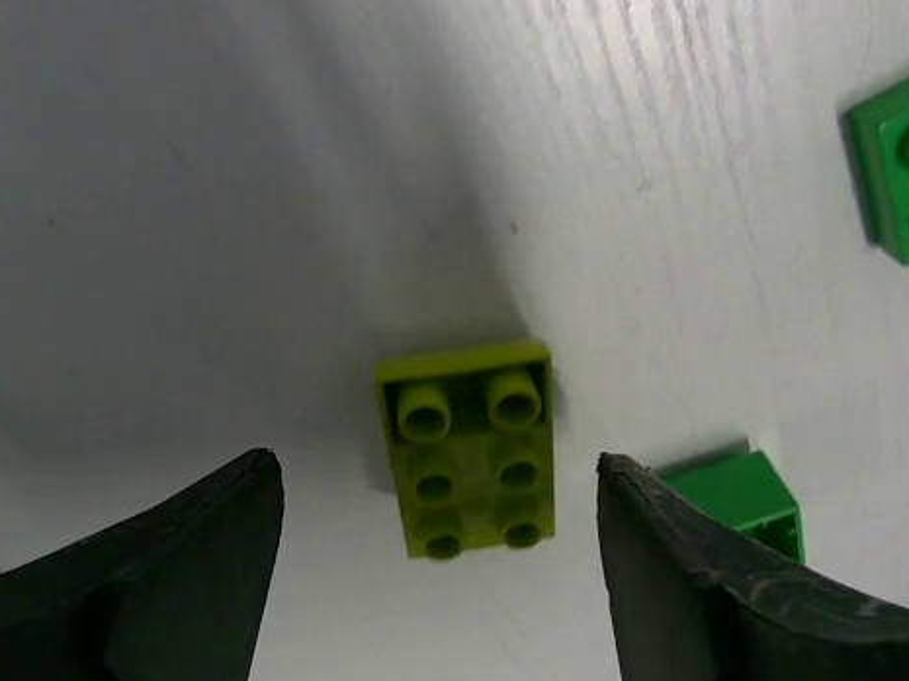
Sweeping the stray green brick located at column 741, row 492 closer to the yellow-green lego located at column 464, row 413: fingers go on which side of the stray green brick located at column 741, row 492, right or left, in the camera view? right
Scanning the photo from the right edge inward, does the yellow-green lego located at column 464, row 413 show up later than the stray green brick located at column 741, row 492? yes
